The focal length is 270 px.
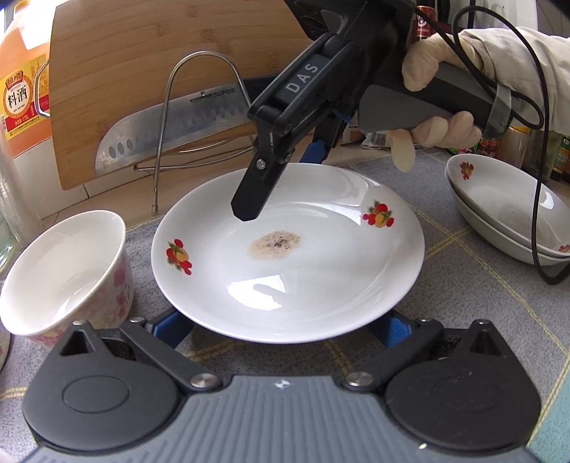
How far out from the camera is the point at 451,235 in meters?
0.20

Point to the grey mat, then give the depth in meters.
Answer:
[463, 285], 0.160 meters

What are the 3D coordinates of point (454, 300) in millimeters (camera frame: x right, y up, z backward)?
(119, -43, -152)

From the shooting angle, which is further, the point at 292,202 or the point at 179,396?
the point at 292,202

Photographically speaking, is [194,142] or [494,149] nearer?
[194,142]

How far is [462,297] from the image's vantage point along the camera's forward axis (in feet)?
0.50

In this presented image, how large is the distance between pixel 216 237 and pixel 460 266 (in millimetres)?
192

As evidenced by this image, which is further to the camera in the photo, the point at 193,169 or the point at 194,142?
the point at 193,169

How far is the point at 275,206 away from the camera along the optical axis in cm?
22.0

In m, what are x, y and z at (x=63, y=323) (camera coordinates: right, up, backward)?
(-0.107, -0.042, -0.091)

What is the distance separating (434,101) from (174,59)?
0.811 ft

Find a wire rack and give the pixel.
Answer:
[202,53]

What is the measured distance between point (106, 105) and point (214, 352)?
0.25 meters

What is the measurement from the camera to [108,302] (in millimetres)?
119

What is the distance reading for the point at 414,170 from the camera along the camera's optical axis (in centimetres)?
30.1

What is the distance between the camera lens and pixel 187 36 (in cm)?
21.2

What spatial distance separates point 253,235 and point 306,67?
0.12 metres

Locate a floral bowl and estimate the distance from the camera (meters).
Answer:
(64, 271), 0.152 meters

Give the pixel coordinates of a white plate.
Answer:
[285, 271]

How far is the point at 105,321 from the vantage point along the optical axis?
0.392 feet

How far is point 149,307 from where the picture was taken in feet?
0.53
